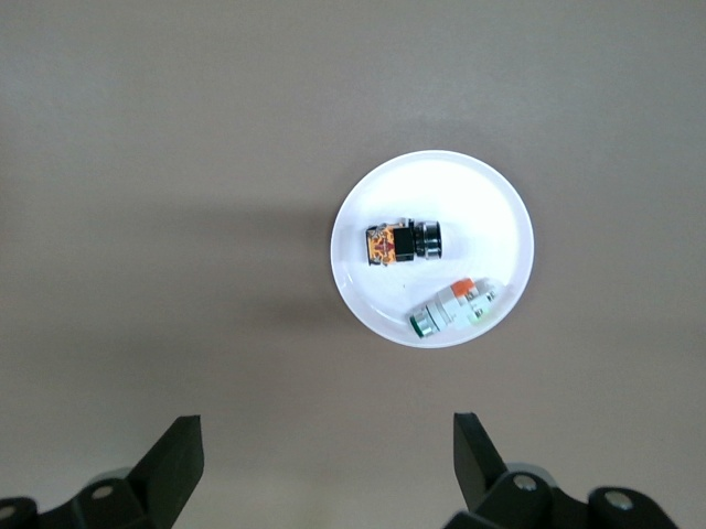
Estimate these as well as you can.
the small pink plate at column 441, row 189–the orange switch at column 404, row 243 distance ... 61 mm
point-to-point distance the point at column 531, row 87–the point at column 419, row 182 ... 124 mm
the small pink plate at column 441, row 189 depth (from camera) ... 388 mm
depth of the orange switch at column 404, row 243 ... 380 mm
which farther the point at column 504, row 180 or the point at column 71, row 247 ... the point at column 71, row 247
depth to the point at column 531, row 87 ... 367 mm
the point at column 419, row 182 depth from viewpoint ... 388 mm
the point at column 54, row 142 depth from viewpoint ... 407 mm
